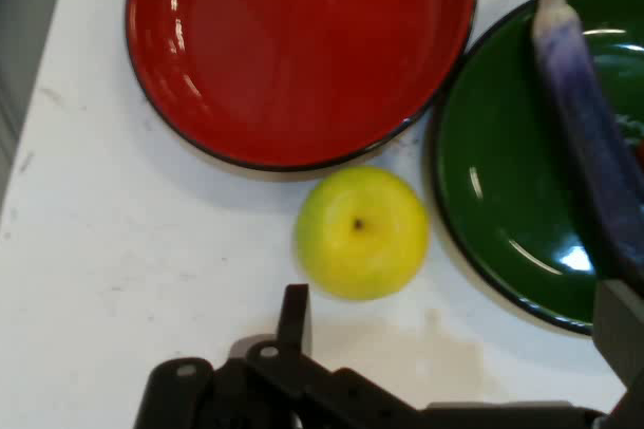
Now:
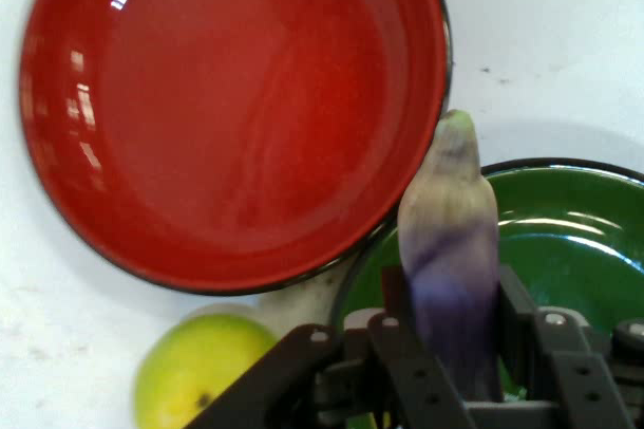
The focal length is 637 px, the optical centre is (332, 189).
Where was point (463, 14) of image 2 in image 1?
out of view
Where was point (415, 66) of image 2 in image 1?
out of view
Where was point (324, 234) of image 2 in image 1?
[405, 98]
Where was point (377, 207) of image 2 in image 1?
[443, 60]
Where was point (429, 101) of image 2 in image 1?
out of view
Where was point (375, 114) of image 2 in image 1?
[417, 3]
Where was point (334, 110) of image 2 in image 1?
[382, 10]
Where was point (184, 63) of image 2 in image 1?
[252, 9]
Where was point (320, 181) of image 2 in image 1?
[387, 65]
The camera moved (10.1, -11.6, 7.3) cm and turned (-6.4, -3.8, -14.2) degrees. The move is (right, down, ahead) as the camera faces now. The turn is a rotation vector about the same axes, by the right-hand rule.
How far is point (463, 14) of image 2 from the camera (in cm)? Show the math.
Match in image 1: out of view, so can't triangulate
Depth ≈ 35.9 cm
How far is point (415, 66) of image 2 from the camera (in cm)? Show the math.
Match in image 1: out of view, so can't triangulate
Depth ≈ 34.1 cm
